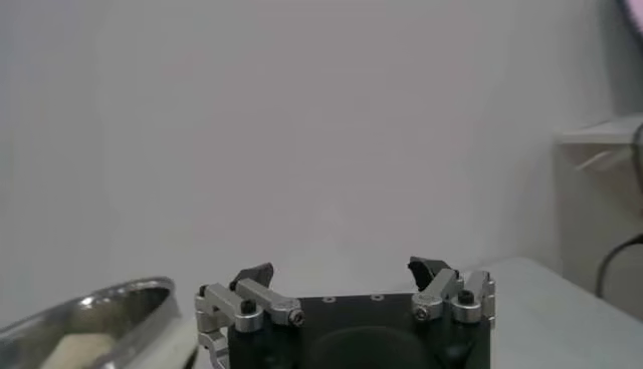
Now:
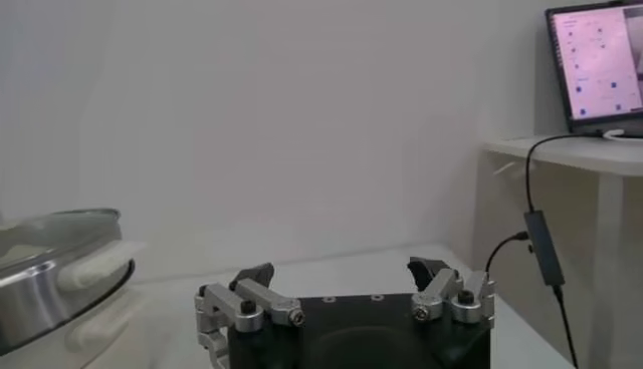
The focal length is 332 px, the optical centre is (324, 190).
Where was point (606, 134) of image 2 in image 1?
out of view
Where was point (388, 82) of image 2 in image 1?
[438, 88]
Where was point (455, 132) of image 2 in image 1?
[523, 130]
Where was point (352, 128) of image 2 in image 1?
[405, 144]
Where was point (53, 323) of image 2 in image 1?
out of view
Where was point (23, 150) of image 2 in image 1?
[70, 221]
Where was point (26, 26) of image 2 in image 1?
[62, 96]
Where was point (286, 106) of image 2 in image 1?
[331, 132]
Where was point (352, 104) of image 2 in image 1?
[402, 118]
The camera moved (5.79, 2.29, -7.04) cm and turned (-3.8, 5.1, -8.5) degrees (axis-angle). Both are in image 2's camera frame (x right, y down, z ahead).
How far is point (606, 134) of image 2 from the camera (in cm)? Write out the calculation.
In image 1: out of view, so can't triangulate
Estimated depth ~ 59.1 cm
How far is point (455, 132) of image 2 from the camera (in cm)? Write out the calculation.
In image 1: (523, 130)
Lens distortion: small
Corrected for the turn = (523, 130) rotated by (3.8, -5.1, 8.5) degrees = (495, 138)
Parallax in x = 495 - 455 = 40 px
Pixels from centre = 495 - 324 = 171 px
Depth = (focal length * move right - pixels from centre * move ahead) / parallax = (332 * 5.79 - 171 * (-7.04)) / 40 = (1922.28 - (-1203.84)) / 40 = 3126.12 / 40 = 78.2 cm
